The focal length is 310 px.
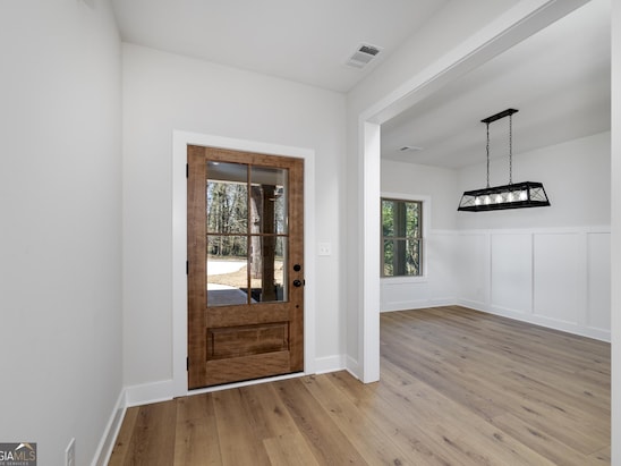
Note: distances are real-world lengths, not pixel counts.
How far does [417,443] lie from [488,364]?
1790 mm

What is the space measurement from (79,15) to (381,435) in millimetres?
2946

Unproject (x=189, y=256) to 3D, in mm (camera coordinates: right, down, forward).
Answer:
(-1021, 203, 2698)

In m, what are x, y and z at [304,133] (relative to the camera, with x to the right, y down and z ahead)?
(-0.05, -0.99, 3.07)

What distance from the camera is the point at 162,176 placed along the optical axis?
8.60 ft

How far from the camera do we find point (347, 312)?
10.4 ft

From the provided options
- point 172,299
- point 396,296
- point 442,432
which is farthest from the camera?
point 396,296

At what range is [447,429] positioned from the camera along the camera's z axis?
6.92 feet

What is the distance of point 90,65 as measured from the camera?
1716 millimetres

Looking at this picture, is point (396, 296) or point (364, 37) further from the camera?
point (396, 296)

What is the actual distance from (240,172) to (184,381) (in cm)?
186

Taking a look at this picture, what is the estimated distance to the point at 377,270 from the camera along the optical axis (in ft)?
9.58

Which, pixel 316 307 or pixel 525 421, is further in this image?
pixel 316 307

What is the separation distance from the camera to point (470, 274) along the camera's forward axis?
20.0 feet

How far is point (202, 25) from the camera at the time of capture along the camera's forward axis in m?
2.32

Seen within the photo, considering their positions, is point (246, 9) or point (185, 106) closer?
point (246, 9)

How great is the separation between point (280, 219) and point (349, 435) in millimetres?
1862

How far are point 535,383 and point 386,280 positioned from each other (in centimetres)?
317

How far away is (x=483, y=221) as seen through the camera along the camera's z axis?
5808 mm

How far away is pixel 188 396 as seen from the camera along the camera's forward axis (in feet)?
8.65

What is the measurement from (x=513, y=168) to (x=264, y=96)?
4647mm

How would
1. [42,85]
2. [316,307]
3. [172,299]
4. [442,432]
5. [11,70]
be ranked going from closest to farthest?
[11,70]
[42,85]
[442,432]
[172,299]
[316,307]

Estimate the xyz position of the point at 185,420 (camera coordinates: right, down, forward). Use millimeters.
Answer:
(-901, 1359, 2297)
